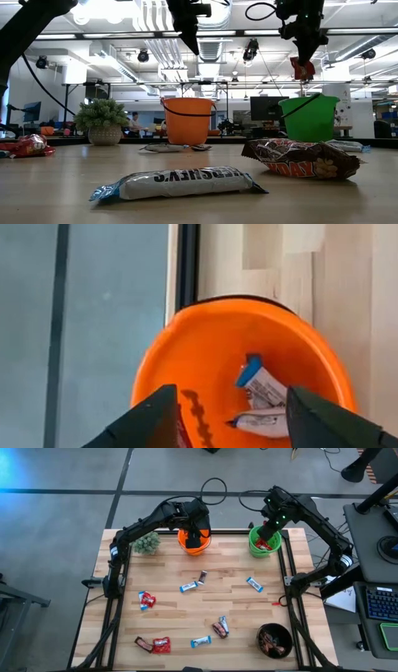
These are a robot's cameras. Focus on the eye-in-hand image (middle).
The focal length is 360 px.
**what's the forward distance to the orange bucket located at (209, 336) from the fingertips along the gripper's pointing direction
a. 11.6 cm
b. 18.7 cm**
b

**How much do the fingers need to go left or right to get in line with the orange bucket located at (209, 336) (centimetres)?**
0.4 cm left

